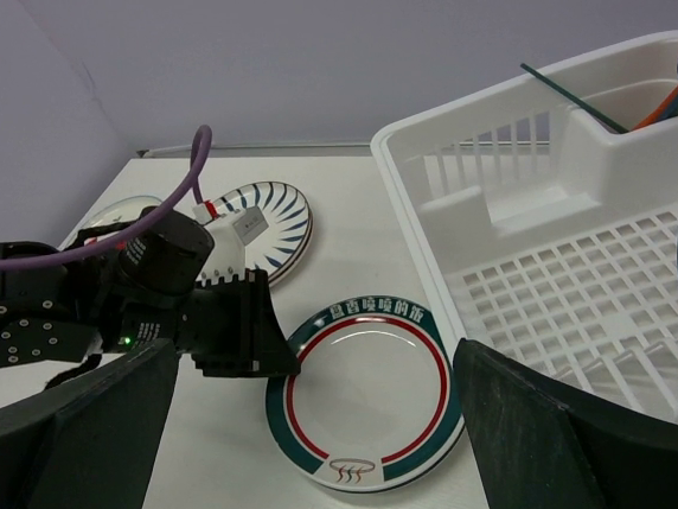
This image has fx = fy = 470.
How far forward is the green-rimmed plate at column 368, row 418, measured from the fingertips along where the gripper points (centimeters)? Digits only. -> 11.2
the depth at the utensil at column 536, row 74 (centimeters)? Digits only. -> 44.1
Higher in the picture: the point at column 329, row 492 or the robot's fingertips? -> the robot's fingertips
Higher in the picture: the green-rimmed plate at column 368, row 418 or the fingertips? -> the fingertips
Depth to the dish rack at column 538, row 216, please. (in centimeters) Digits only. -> 47.6
